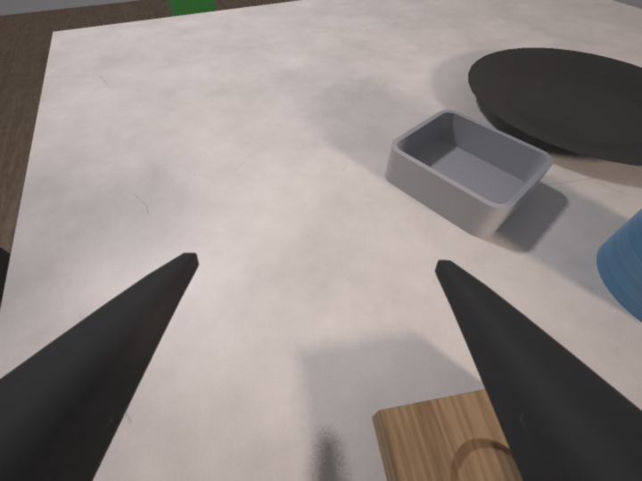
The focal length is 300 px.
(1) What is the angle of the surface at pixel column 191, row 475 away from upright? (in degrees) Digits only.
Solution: 90
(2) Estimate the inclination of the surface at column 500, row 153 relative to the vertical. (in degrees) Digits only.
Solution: 0
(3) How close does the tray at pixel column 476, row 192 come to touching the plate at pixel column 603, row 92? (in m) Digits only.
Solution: 0.036
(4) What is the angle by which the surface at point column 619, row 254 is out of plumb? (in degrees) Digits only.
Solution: 3
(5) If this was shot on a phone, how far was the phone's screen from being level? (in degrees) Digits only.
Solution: 37
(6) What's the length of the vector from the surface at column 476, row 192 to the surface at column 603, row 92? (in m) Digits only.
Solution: 0.255
